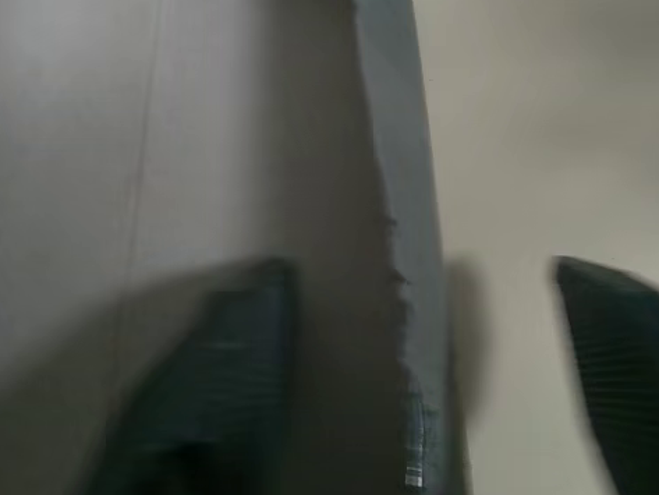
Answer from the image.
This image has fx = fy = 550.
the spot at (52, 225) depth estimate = 11.0 centimetres
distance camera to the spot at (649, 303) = 7.5 centimetres
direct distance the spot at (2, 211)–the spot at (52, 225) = 1.0 centimetres
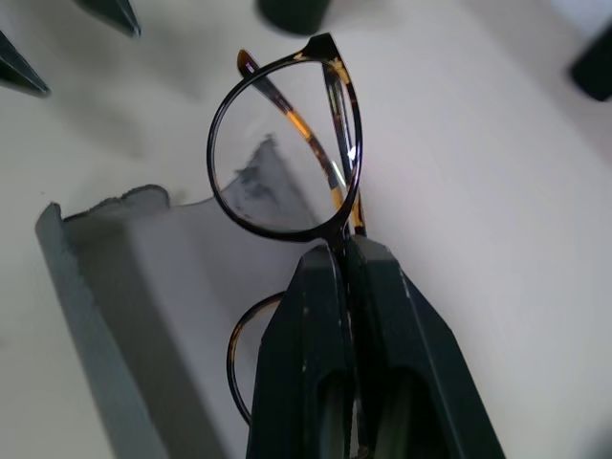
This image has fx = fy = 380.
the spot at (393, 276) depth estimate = 7.2 centimetres
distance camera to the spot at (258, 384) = 6.0 centimetres
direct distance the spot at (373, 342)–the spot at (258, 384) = 2.0 centimetres
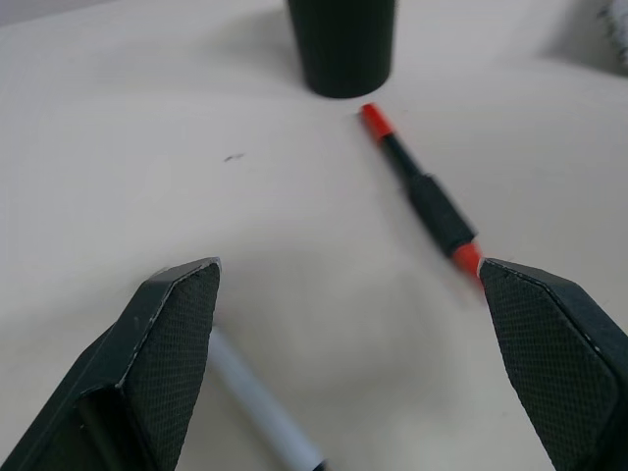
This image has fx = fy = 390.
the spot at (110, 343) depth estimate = 6.2 centimetres
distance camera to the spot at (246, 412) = 13.5 centimetres
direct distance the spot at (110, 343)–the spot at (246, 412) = 8.6 centimetres
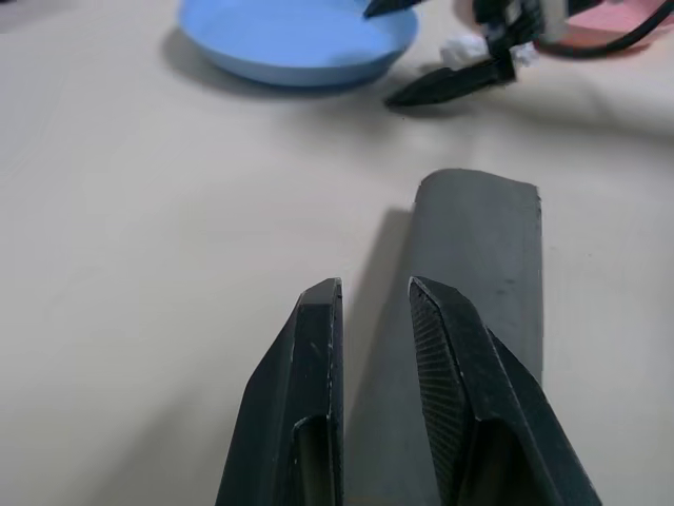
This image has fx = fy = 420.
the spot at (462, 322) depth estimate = 7.4 centimetres
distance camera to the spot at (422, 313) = 8.8 centimetres
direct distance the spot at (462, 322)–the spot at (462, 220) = 11.2 centimetres
